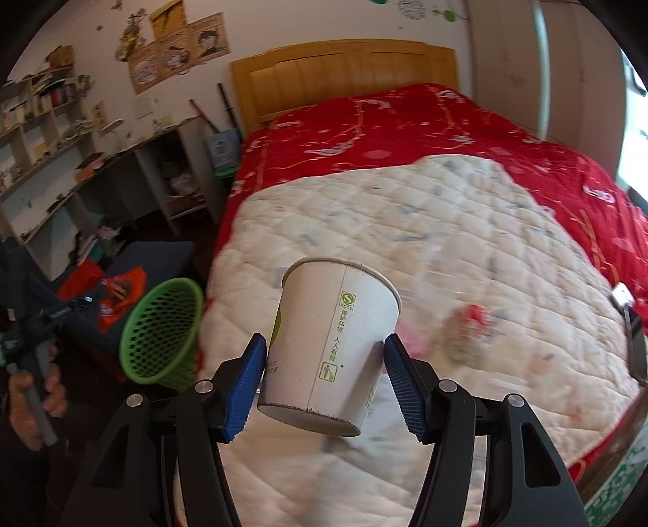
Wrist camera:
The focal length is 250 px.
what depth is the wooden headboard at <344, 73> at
134.3 centimetres

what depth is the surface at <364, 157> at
72.6 centimetres

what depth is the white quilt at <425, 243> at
38.7 centimetres

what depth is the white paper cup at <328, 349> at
9.2 centimetres

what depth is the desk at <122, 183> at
161.6 centimetres

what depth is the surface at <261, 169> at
80.4 centimetres

